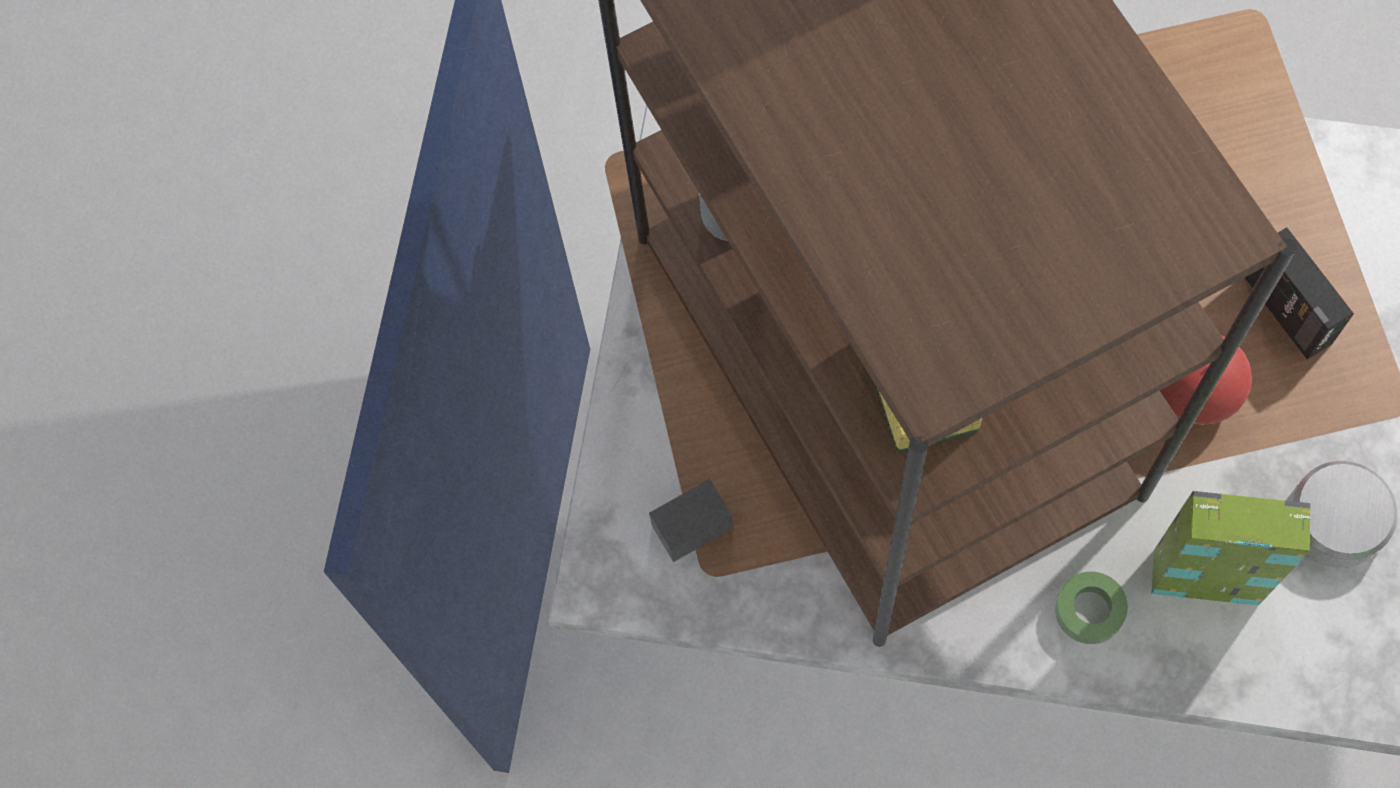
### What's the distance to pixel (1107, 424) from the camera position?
Roughly 154 centimeters.

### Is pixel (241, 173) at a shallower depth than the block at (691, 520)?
No.

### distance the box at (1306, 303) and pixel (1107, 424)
Roughly 27 centimeters.

